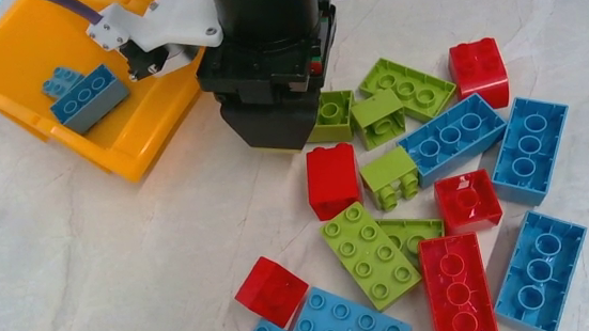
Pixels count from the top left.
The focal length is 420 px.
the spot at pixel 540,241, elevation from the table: 0.7 inches.
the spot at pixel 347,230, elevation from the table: 1.0 inches.
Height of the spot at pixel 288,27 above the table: 4.4 inches.
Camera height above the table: 10.5 inches.
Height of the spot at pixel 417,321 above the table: 0.0 inches.
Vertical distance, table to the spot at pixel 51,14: 2.3 inches.
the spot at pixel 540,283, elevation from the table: 0.8 inches.
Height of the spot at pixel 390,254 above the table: 1.0 inches.
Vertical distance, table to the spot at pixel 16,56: 2.2 inches.
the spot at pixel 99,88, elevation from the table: 1.0 inches.
